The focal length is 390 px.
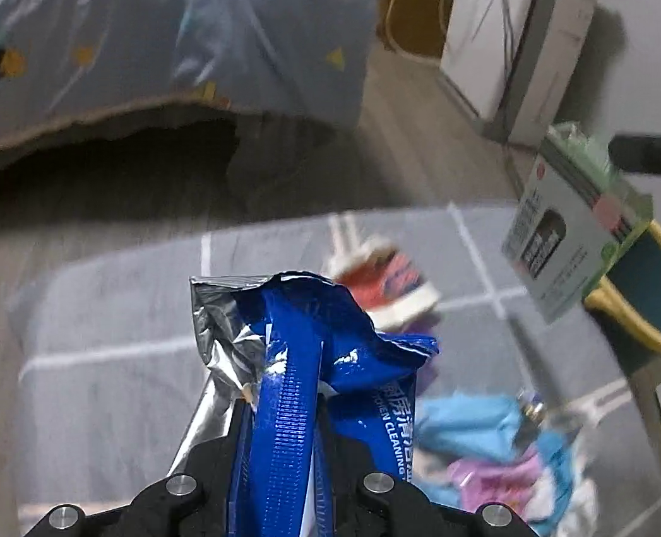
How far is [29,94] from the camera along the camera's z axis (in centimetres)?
46.9

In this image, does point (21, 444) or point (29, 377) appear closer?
point (21, 444)

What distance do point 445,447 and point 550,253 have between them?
142mm

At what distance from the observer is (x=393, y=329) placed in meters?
0.285

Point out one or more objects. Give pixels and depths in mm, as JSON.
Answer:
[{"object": "grey rug", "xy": [118, 315], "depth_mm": 275}]

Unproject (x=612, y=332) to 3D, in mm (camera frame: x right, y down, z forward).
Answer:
(296, 54, 323)

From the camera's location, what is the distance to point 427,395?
0.269 meters

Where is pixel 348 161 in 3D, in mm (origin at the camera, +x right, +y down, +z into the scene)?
(42, -232, 825)

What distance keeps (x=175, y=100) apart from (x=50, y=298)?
410 millimetres

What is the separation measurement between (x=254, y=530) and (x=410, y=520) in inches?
1.64

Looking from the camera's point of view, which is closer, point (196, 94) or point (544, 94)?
point (196, 94)

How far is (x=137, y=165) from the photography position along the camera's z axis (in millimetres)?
757

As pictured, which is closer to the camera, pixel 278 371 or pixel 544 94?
pixel 278 371

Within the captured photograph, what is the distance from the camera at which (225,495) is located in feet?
0.226

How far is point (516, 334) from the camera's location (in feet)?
1.019

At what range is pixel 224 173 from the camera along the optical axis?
75.5 cm

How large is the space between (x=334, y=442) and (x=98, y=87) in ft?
2.124

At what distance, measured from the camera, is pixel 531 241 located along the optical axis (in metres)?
0.203
